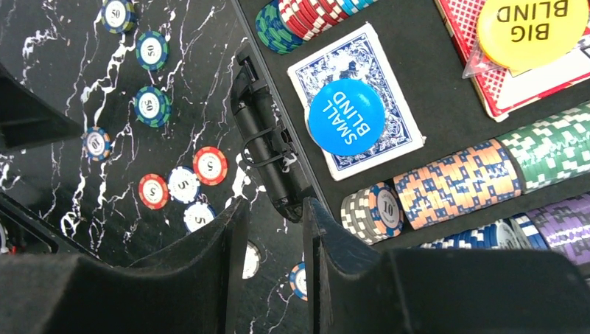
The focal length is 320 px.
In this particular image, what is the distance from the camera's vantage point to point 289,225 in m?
0.310

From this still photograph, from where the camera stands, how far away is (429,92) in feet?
0.692

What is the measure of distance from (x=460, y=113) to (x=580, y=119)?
0.199 feet

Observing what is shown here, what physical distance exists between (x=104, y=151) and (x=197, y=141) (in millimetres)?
126

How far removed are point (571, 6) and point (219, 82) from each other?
264 mm

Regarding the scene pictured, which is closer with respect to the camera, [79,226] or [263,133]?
[263,133]

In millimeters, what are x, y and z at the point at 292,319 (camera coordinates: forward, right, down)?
(322, -2, 154)

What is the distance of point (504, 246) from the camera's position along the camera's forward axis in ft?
0.655

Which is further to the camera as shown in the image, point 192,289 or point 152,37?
point 152,37

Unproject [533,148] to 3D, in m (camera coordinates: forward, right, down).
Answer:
(0.185, 0.138, -0.011)

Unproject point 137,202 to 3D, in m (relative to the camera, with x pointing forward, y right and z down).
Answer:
(0.364, -0.182, 0.041)

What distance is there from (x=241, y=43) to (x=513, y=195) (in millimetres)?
252

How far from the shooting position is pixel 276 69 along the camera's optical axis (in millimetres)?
242

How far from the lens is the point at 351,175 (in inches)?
9.12

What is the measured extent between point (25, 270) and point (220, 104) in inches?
11.72

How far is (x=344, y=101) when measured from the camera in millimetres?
206

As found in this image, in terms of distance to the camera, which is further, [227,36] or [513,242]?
[227,36]

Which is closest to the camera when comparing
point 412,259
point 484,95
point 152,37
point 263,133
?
point 412,259

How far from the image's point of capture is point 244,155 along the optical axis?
0.284 meters

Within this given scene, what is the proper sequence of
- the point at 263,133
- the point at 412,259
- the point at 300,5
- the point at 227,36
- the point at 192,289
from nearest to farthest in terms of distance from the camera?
the point at 412,259 → the point at 192,289 → the point at 300,5 → the point at 263,133 → the point at 227,36

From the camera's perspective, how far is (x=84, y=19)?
355 mm

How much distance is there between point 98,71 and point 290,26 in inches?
10.19

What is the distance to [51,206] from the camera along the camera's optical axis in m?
0.409
